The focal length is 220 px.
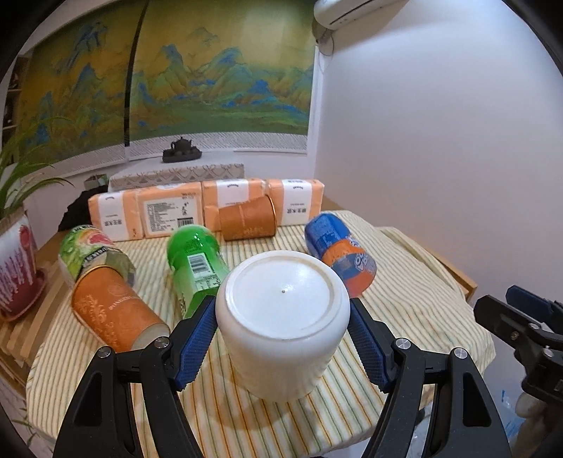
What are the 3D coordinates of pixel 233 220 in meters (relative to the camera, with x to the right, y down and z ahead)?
(-0.075, -0.030, 0.324)

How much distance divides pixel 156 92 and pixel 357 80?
144.0 centimetres

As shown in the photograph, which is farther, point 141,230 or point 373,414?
point 141,230

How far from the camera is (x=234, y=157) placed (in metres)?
1.184

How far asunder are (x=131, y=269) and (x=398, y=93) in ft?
4.100

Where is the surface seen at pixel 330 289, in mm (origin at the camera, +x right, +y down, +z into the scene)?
(24, 25, 105)

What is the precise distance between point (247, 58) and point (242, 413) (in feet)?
6.184

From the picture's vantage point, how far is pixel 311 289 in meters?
0.105

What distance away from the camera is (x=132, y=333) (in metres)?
0.117

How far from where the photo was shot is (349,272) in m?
0.226

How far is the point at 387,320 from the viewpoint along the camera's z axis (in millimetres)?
215

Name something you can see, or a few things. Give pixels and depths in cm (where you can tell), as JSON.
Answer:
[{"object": "potted plant", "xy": [18, 261]}, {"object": "blue-orange can", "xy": [341, 254], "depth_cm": 22.3}, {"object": "white cup", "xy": [283, 317], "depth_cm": 9.0}, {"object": "green jar", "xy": [88, 247]}, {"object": "green bottle", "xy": [197, 261], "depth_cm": 19.5}, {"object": "striped cloth", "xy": [405, 299], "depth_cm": 24.2}]

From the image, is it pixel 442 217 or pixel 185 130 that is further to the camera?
pixel 185 130

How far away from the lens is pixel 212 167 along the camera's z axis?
93.7 centimetres

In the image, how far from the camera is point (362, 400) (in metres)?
0.133

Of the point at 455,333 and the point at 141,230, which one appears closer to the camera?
the point at 455,333

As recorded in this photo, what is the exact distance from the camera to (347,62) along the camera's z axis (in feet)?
3.613

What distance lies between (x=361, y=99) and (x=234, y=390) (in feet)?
4.836
